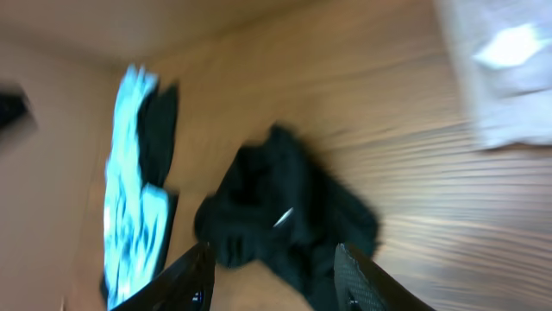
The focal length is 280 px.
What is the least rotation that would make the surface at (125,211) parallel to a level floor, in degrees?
8°.
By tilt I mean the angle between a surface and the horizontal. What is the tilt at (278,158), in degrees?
18°.
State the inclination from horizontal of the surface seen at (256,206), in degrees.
20°.
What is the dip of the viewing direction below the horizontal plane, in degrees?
54°.
